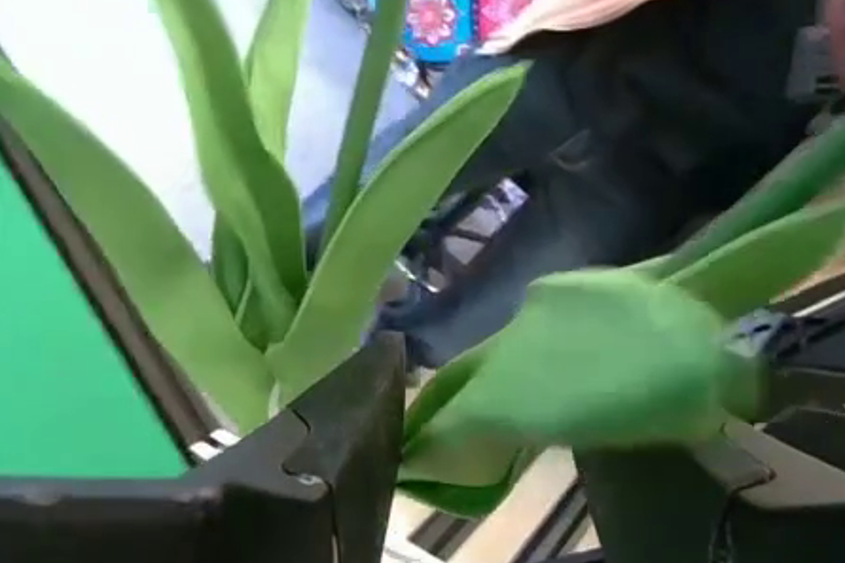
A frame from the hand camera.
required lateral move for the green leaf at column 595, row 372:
right
